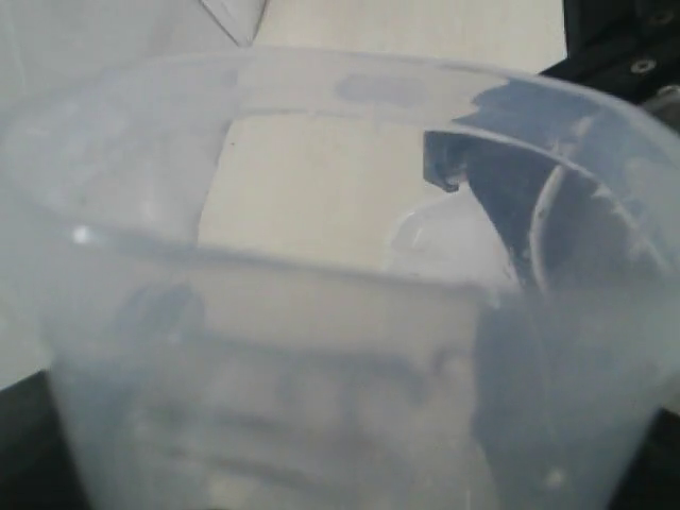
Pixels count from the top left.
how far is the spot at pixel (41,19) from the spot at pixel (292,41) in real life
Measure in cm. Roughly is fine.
27 cm
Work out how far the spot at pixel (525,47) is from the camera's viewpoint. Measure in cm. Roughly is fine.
36 cm
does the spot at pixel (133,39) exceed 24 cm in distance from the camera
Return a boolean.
true
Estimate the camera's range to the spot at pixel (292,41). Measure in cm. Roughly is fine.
65 cm
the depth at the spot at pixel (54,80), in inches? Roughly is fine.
19 in
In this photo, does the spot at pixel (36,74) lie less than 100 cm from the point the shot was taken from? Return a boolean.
true
